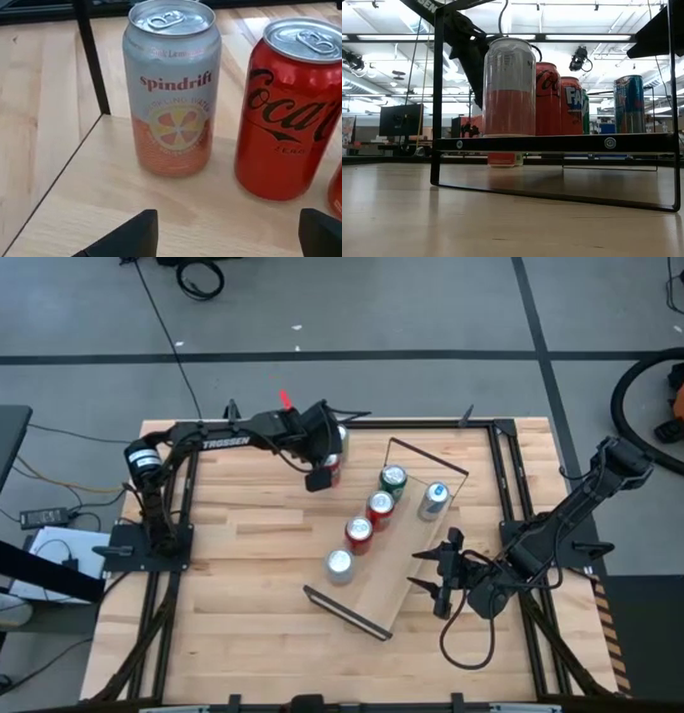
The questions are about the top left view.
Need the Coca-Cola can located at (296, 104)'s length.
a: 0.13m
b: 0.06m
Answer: a: 0.13m
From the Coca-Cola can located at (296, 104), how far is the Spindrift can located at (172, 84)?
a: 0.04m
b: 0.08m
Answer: b: 0.08m
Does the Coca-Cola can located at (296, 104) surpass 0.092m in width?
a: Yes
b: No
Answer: b: No
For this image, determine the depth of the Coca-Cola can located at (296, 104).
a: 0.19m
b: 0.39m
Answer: a: 0.19m
